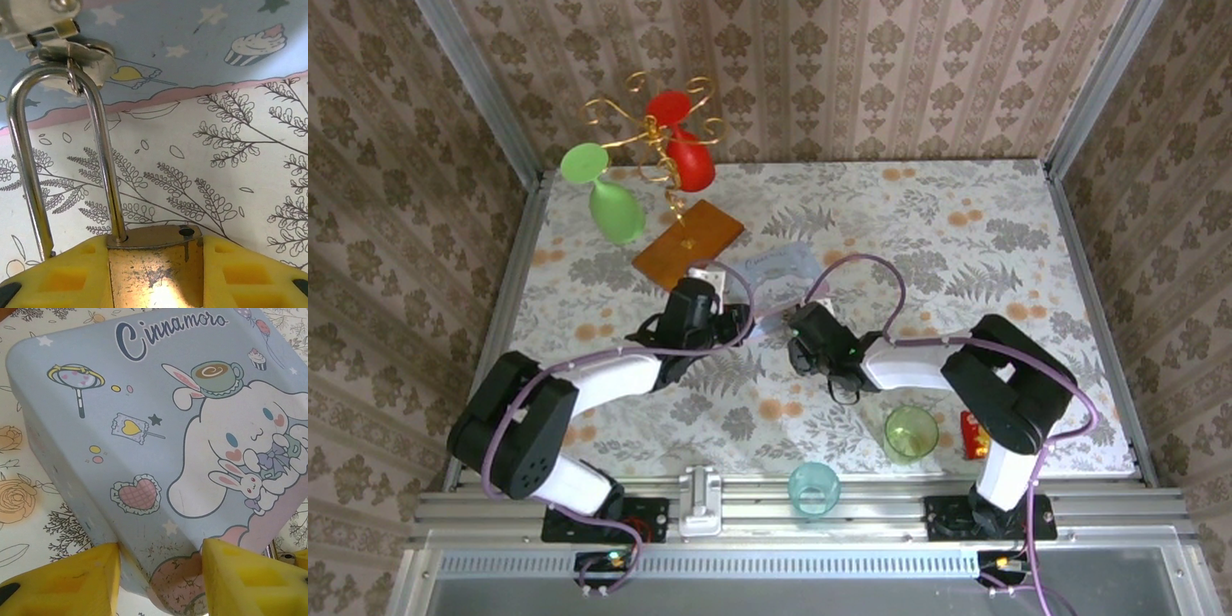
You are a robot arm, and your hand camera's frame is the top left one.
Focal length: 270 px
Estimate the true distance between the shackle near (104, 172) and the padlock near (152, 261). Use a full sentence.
The real-world distance between the shackle near (104, 172) and the padlock near (152, 261) is approximately 1.2 inches.
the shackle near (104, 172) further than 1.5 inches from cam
Yes
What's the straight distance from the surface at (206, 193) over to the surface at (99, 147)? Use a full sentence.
The surface at (99, 147) lies at a distance from the surface at (206, 193) of about 1.7 inches.
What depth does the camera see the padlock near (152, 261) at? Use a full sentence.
Measured from the camera, the padlock near (152, 261) is 3.1 inches away.
